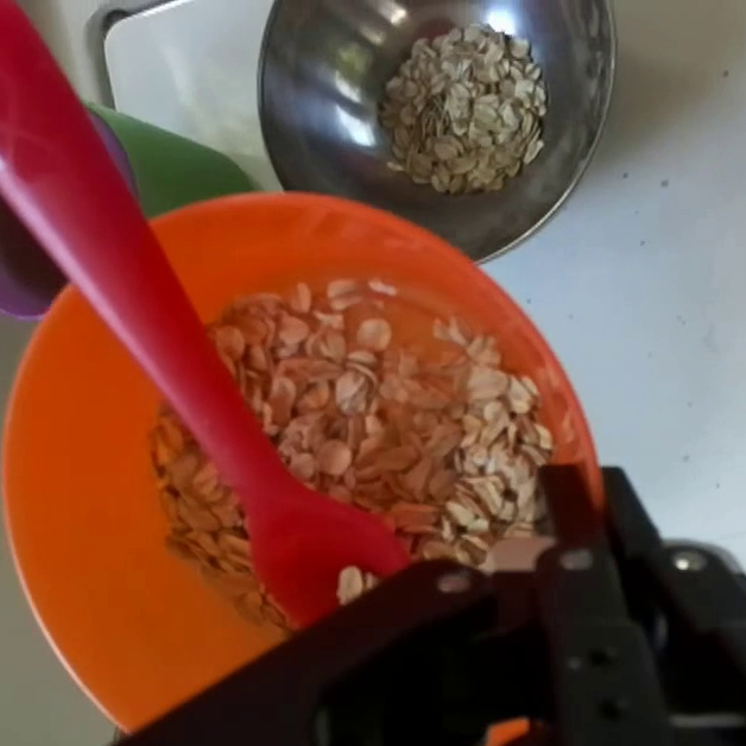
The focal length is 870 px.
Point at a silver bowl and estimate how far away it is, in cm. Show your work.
Pixel: (335, 39)
Endpoints: (263, 130), (600, 130)
Apparent span = 600 - 263 = 337 px
Real span: about 11.4 cm
Depth = focal length * real span / apparent span = 870 * 11.4 / 337 = 29.4 cm
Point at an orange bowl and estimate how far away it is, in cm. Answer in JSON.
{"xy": [151, 637], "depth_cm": 19.1}
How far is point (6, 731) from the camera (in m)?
0.364
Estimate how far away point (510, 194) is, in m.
0.312
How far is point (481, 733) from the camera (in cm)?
12.5
